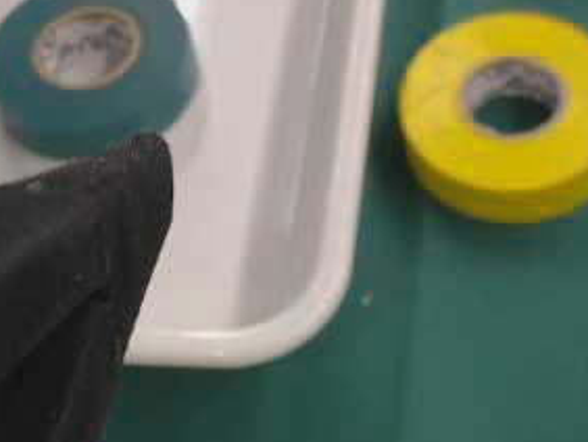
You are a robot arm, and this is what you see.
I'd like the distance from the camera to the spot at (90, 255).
13.8 centimetres
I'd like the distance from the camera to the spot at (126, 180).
14.7 centimetres
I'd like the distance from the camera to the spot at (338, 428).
39.4 centimetres
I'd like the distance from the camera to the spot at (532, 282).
41.1 centimetres
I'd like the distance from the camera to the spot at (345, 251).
37.9 centimetres
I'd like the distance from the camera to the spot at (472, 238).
42.3 centimetres
